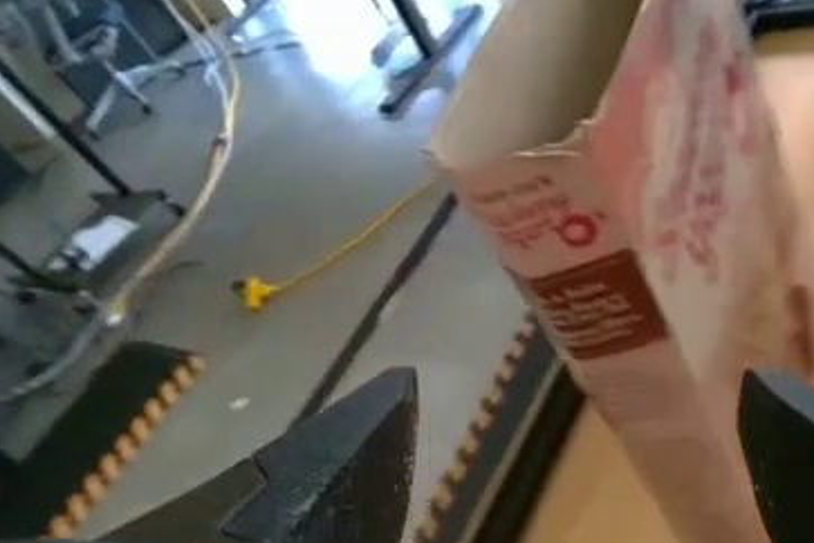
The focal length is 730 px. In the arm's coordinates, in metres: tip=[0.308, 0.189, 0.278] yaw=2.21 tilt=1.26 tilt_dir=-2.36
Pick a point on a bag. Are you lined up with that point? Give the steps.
Bag: pixel (604, 140)
Going straight down, the gripper lands: below the image
Offset right in the image ≈ 0.009 m
Offset up in the image ≈ 0.091 m
Image right, in the arm's axes = (cos(yaw), sin(yaw)) = (cos(2.21), sin(2.21)) = (-0.597, 0.803)
Image up, in the arm's axes = (-sin(yaw), cos(yaw)) = (-0.803, -0.597)
Move = offset right × image right + offset up × image up = 0.009 × (-0.597, 0.803) + 0.091 × (-0.803, -0.597) = (-0.078, -0.047) m
Target = tip + move = (0.308, 0.189) + (-0.078, -0.047) = (0.230, 0.142) m
Distance to move = √((-0.078)² + (-0.047)²) = 0.091 m
Lined up (within 0.02 m)? 0.091 ≥ 0.02, so no
